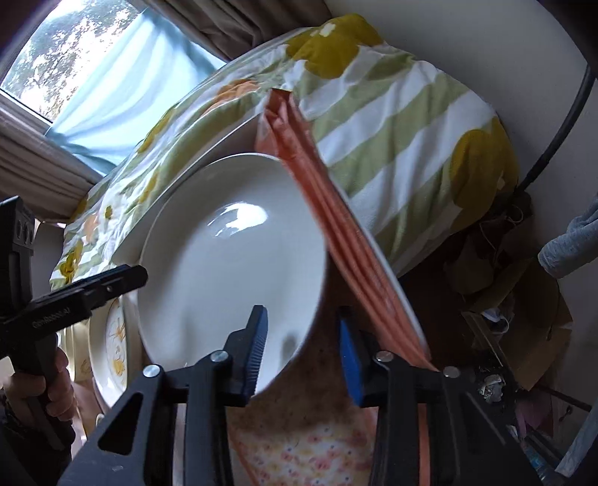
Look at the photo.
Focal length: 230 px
| point [434, 276] depth estimate (meters) | 0.713 |
| depth reading for point [142, 240] (meters) | 0.211 |
| point [199, 331] camera depth (meters) | 0.159 |
| closest to lens, point [254, 266] or point [139, 222] | point [254, 266] |
| point [389, 254] camera depth (meters) | 0.355 |
| point [286, 304] depth (from camera) (meters) | 0.136 |
